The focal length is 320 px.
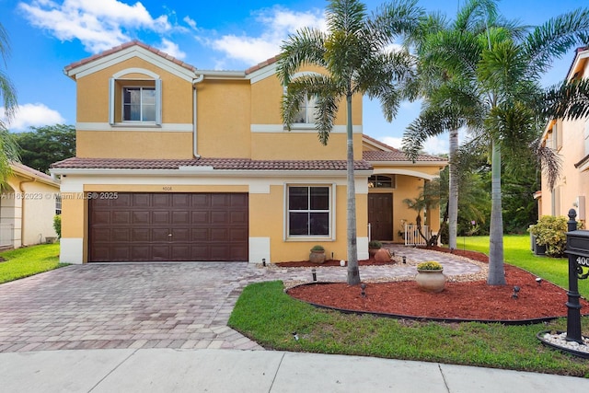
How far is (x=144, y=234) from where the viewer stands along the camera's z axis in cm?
1140

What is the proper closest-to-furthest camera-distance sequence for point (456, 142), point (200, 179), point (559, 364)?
point (559, 364) → point (200, 179) → point (456, 142)

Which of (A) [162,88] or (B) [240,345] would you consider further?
(A) [162,88]

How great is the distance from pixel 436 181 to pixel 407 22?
8.82 meters

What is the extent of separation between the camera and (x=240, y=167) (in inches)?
434

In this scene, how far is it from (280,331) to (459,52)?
701 cm

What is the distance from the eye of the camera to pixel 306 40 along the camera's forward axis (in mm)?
7531

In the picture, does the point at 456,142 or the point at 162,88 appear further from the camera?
the point at 456,142

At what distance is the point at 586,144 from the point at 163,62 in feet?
49.4

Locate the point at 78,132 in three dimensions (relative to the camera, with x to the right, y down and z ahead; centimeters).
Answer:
(-778, -232, 1168)

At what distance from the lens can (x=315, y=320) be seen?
521 cm

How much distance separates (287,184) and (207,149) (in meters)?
3.43

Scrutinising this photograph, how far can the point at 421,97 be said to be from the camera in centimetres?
1260

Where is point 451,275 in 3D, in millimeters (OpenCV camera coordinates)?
(4267, 2152, 8812)

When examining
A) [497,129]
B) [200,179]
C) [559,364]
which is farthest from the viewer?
[200,179]

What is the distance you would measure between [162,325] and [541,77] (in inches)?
354

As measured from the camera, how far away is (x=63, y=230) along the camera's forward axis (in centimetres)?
1102

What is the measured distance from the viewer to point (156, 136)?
38.8ft

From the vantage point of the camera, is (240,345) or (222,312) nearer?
(240,345)

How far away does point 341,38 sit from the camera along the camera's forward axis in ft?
22.3

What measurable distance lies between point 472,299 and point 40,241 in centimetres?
2006

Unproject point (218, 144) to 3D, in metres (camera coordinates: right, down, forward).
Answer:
(-2.86, -1.94, 12.21)

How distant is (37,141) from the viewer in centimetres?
2992
